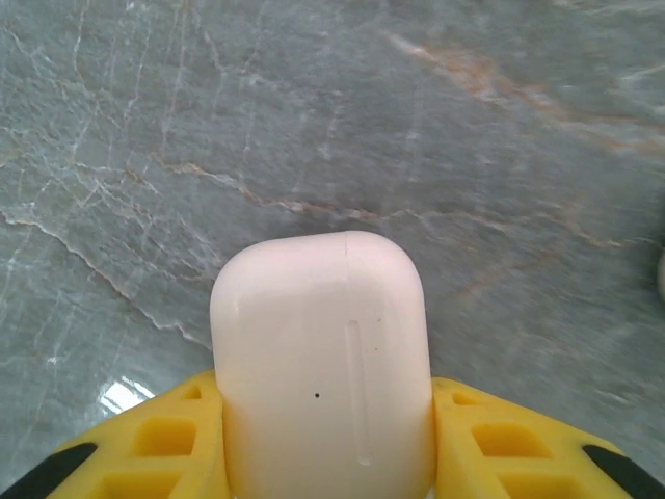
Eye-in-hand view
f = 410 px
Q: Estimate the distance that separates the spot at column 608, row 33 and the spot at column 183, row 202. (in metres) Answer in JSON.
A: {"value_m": 0.129}
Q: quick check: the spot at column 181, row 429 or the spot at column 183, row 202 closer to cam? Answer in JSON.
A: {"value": "spot at column 181, row 429"}
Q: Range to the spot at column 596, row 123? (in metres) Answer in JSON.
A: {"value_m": 0.114}
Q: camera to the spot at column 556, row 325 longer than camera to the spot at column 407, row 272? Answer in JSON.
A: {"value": true}
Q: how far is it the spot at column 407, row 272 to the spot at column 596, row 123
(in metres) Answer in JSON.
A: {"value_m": 0.081}
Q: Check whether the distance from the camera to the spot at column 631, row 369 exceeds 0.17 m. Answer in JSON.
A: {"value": false}
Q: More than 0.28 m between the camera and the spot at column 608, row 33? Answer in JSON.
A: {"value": false}
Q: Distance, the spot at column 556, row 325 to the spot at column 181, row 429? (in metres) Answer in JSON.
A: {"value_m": 0.101}
